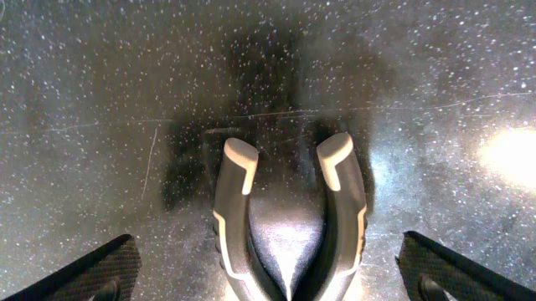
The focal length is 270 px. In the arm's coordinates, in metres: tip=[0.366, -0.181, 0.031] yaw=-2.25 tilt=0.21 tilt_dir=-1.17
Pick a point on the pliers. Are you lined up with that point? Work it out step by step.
Pliers: at (327, 279)
Going straight down, the gripper lands at: (261, 224)
Gap right in the picture ≈ 0.026 m
Gap up in the picture ≈ -0.016 m
Picture right, in the arm's axes = (cos(yaw), sin(yaw)) = (cos(-2.25), sin(-2.25)) = (-0.628, -0.778)
Picture up, in the arm's axes = (-sin(yaw), cos(yaw)) = (0.778, -0.628)
Move = gap right × picture right + gap up × picture up = 0.026 × (-0.628, -0.778) + (-0.016) × (0.778, -0.628) = (-0.029, -0.010) m
Target = tip + move = (0.366, -0.181) + (-0.029, -0.010) = (0.337, -0.191) m
Length of the move = √((-0.029)² + (-0.010)²) = 0.031 m
Lined up (within 0.02 m)? 0.031 ≥ 0.02, so no
